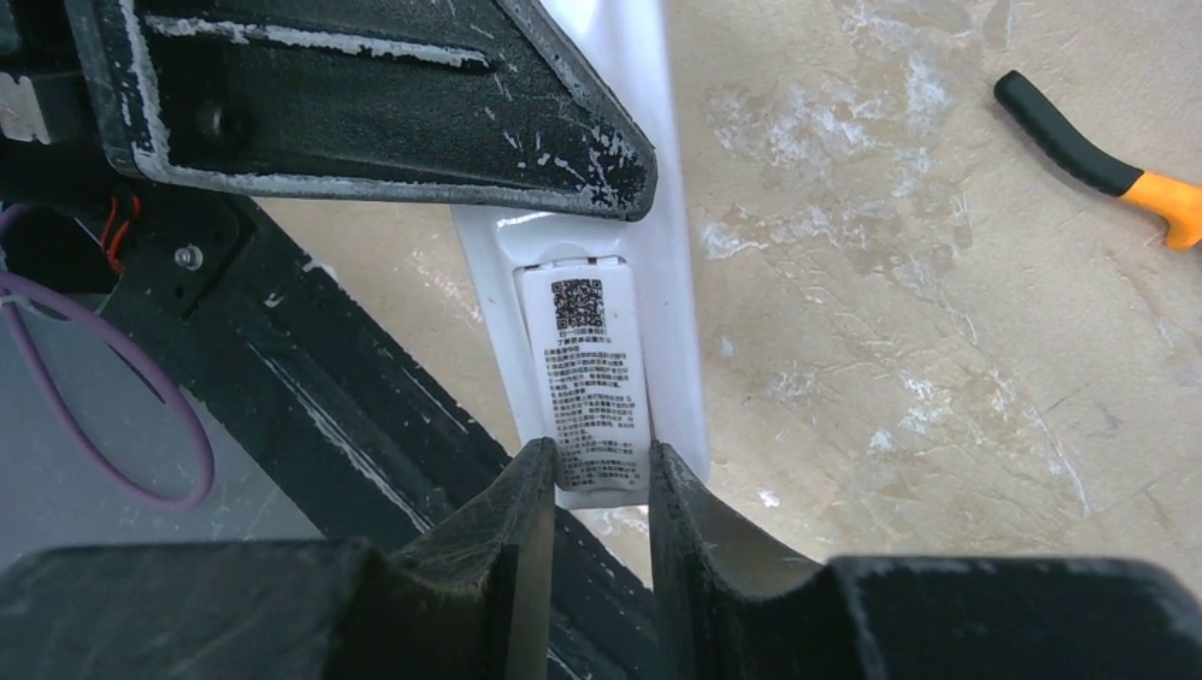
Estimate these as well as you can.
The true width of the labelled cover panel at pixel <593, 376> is 24 mm.
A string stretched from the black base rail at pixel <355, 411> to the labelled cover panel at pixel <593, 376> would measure 225 mm.
